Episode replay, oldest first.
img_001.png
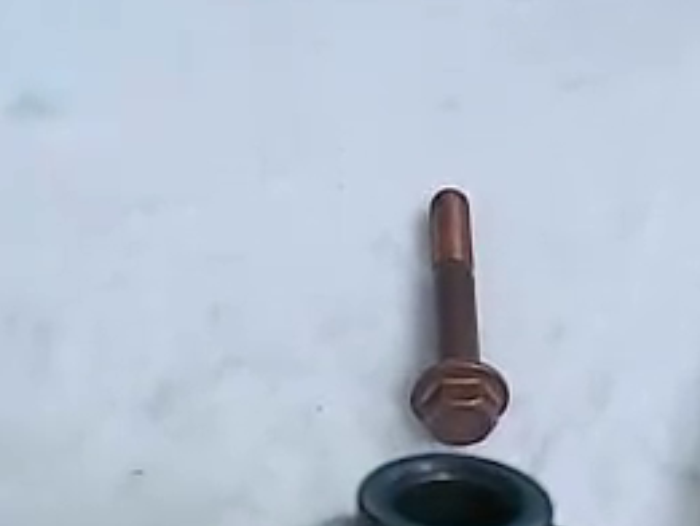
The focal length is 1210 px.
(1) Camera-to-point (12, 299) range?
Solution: Looks like 29.0 cm.
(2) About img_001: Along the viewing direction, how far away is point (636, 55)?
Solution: Somewhere near 37.8 cm.
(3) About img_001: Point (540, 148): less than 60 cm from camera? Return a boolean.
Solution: True
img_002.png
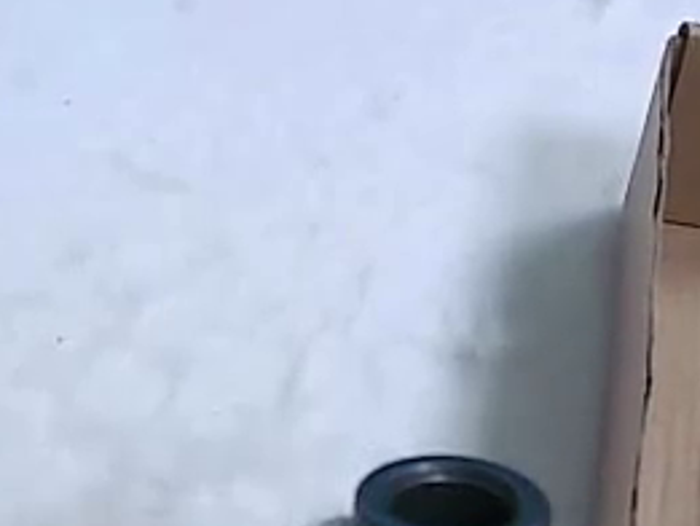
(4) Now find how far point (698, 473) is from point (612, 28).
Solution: Best guess: 15.6 cm.
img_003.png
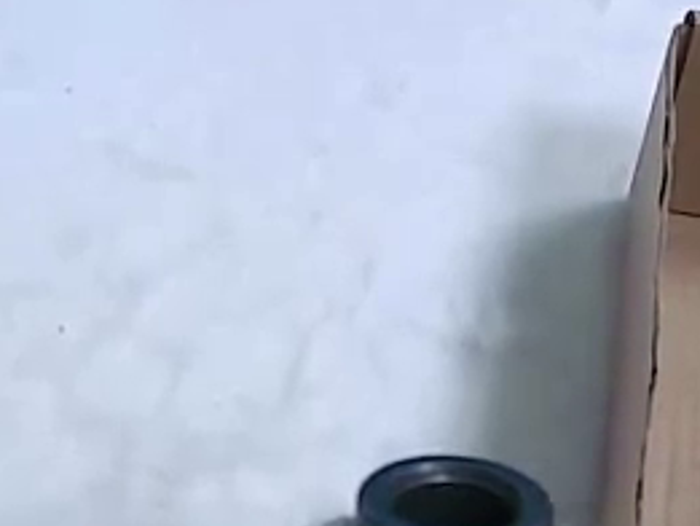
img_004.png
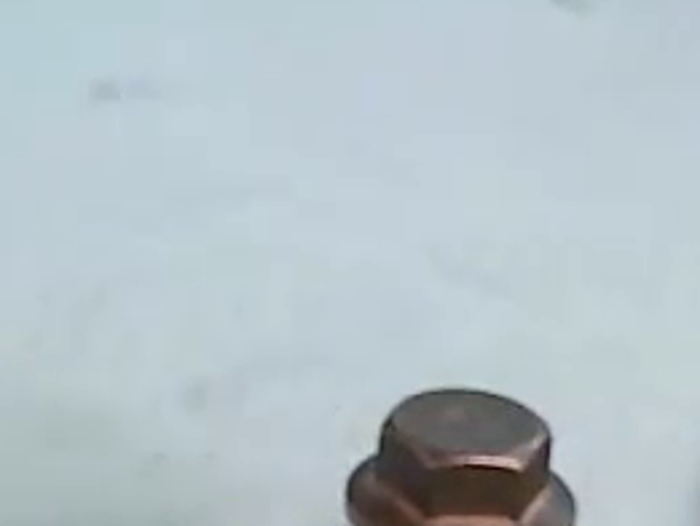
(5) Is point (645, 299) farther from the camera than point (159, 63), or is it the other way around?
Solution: Farther: point (159, 63)
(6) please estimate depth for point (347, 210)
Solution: I'd say 32.3 cm.
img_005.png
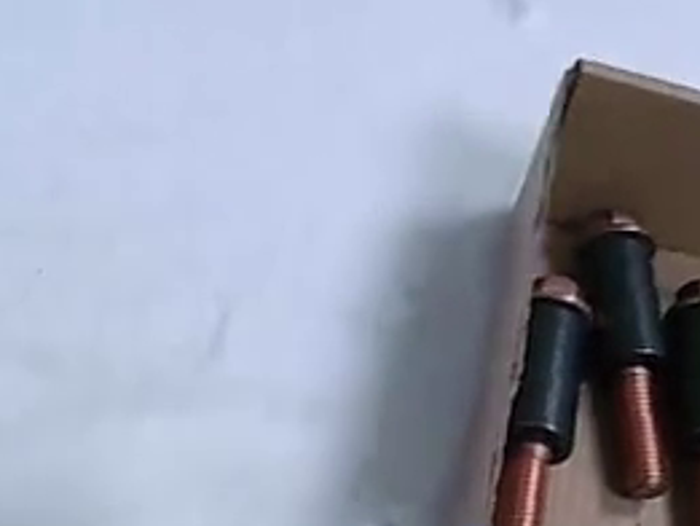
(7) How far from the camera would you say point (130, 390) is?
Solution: 27.6 cm.
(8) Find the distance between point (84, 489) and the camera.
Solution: It's 25.9 cm away.
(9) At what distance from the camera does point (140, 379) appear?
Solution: It's 27.8 cm away.
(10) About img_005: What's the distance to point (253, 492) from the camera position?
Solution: Estimated at 26.3 cm.
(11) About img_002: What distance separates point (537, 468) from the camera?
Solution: Estimated at 23.5 cm.
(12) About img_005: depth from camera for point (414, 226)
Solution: The depth is 31.8 cm.
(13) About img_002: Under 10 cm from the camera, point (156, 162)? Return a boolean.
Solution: False
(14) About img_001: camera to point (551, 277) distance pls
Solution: That's 30.3 cm.
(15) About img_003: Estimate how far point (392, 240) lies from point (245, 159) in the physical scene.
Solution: Approximately 4.3 cm.
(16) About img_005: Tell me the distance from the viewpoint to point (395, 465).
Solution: Roughly 27.1 cm from the viewpoint.
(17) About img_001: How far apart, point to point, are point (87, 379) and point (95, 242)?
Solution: Looks like 4.4 cm.
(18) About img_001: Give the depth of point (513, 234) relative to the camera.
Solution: Estimated at 31.5 cm.
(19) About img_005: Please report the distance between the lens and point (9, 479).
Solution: I'd estimate 25.9 cm.
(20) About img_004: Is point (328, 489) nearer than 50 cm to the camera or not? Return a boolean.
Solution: True
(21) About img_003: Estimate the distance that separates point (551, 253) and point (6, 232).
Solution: ~12.0 cm
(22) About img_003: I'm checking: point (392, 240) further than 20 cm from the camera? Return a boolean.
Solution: True
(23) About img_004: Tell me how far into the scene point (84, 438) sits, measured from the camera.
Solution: It's about 26.5 cm away.
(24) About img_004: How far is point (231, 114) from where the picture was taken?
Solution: It's roughly 34.6 cm from the lens.
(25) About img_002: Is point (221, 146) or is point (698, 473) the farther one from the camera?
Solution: Point (221, 146) lies farther out.
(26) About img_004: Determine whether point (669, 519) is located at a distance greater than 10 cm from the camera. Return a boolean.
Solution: True
